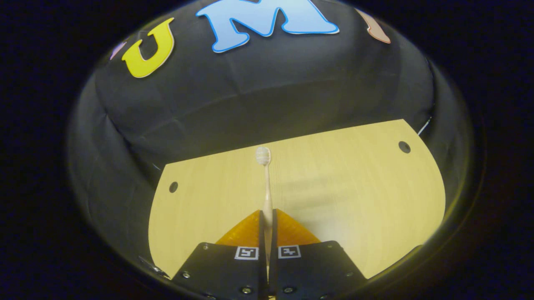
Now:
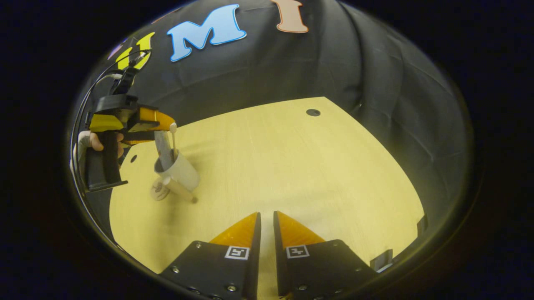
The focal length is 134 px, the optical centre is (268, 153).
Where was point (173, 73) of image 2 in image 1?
[220, 71]
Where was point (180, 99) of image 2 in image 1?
[237, 111]
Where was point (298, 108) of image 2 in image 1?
[389, 134]
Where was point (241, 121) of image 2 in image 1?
[336, 152]
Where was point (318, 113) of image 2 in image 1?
[407, 145]
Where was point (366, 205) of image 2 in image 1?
out of view
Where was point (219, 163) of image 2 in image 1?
[329, 221]
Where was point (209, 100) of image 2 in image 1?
[284, 115]
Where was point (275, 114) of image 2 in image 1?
[371, 143]
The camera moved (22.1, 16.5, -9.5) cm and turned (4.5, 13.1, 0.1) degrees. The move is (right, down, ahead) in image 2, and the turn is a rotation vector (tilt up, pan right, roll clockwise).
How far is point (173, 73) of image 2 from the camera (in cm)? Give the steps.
In image 1: (220, 71)
Lens distortion: too large to triangulate
Estimated depth ≈ 38.8 cm
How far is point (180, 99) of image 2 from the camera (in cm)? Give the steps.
In image 1: (237, 111)
Lens distortion: too large to triangulate
Estimated depth ≈ 49.4 cm
